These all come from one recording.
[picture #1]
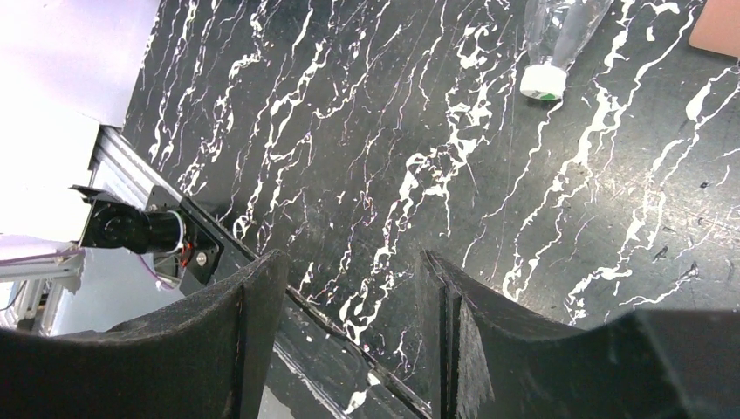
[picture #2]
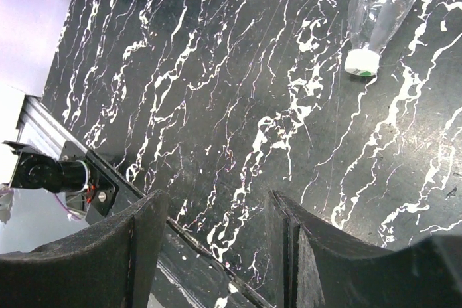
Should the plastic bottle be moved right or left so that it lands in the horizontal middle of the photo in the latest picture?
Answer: left
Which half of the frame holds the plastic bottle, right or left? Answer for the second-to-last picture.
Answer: right
